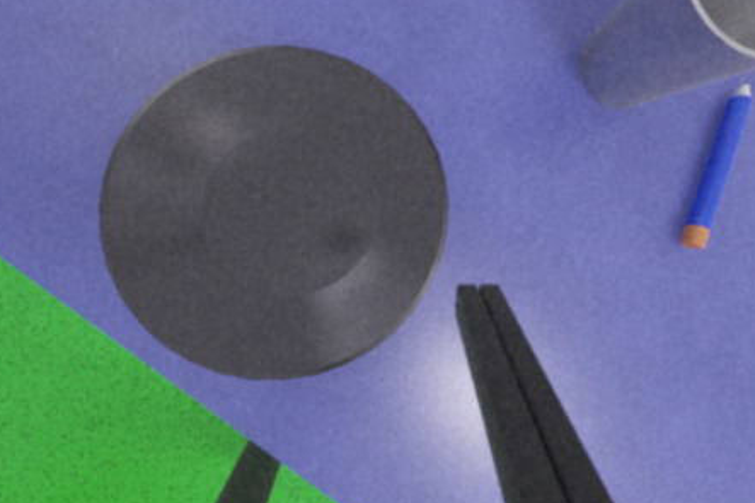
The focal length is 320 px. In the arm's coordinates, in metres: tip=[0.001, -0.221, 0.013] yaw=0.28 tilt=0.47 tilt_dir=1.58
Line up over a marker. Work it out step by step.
Marker: at (716, 169)
Spot straight below the gripper: (418, 269)
Error right in the image ~ 0.214 m
Error up in the image ~ 0.062 m
Image right, in the arm's axes = (cos(yaw), sin(yaw)) = (cos(0.28), sin(0.28)) = (0.961, 0.276)
Image up, in the arm's axes = (-sin(yaw), cos(yaw)) = (-0.276, 0.961)
Move = error right * image right + error up * image up = 0.214 * (0.961, 0.276) + 0.062 * (-0.276, 0.961) = (0.189, 0.119) m
Target = tip + move = (0.001, -0.221) + (0.189, 0.119) = (0.190, -0.102) m
Length of the move = sqrt(0.189**2 + 0.119**2) = 0.223 m
Lined up before the move (within 0.02 m)? 0.223 >= 0.02, so no
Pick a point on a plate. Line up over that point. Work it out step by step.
Plate: at (273, 212)
Spot straight below the gripper: (418, 269)
Error right in the image ~ -0.082 m
Error up in the image ~ 0.034 m
Image right, in the arm's axes = (cos(yaw), sin(yaw)) = (cos(0.28), sin(0.28)) = (0.961, 0.276)
Image up, in the arm's axes = (-sin(yaw), cos(yaw)) = (-0.276, 0.961)
Move = error right * image right + error up * image up = -0.082 * (0.961, 0.276) + 0.034 * (-0.276, 0.961) = (-0.088, 0.010) m
Target = tip + move = (0.001, -0.221) + (-0.088, 0.010) = (-0.087, -0.211) m
Length of the move = sqrt((-0.088)**2 + 0.010**2) = 0.089 m
Lined up before the move (within 0.02 m)? 0.089 >= 0.02, so no
